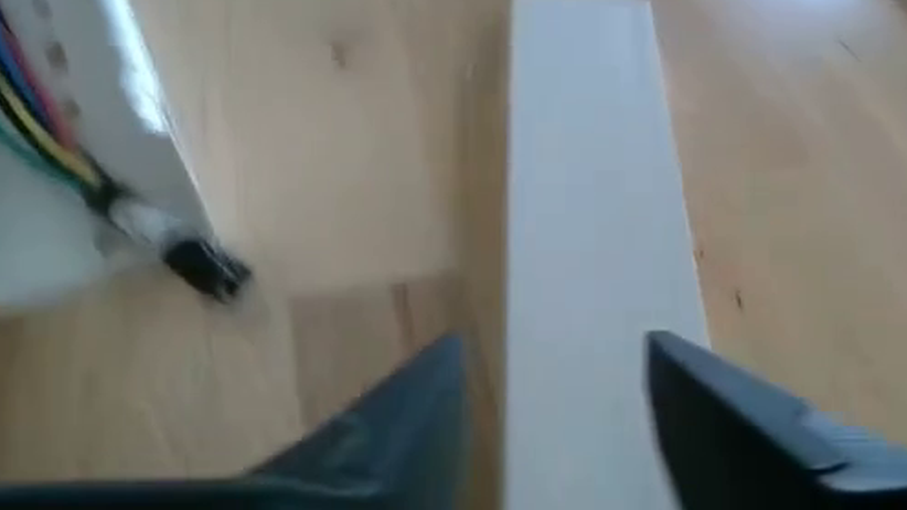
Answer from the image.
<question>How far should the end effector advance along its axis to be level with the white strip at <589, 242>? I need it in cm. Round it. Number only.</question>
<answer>6</answer>
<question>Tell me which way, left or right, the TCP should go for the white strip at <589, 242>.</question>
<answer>right</answer>
